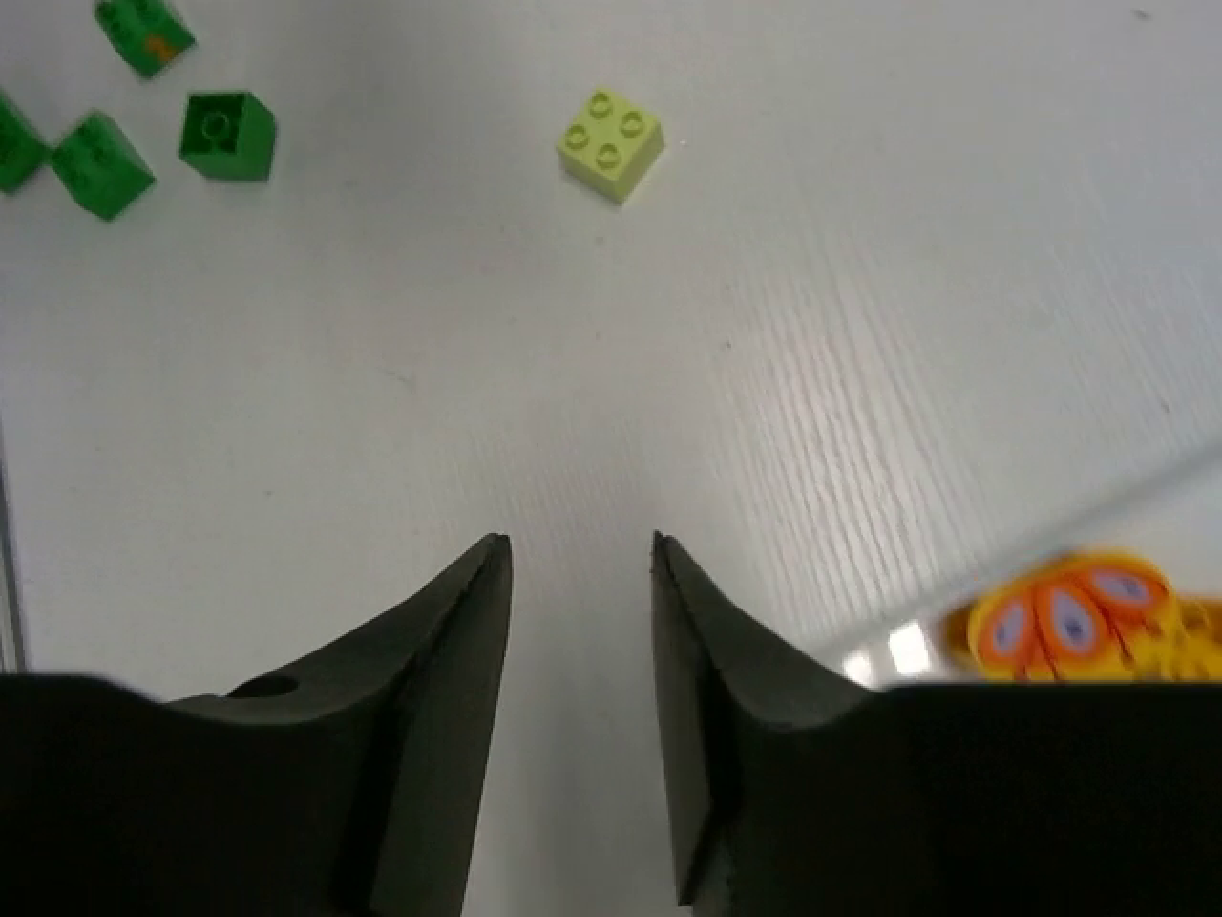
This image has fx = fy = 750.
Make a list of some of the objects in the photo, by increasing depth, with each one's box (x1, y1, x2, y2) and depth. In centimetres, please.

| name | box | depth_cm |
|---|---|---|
| clear plastic container | [815, 460, 1222, 688] | 23.0 |
| orange and yellow toy | [945, 550, 1222, 682] | 23.1 |
| green toy block | [558, 88, 664, 204] | 29.4 |
| green toy block | [179, 92, 277, 181] | 33.5 |
| green toy block | [50, 111, 155, 222] | 34.2 |

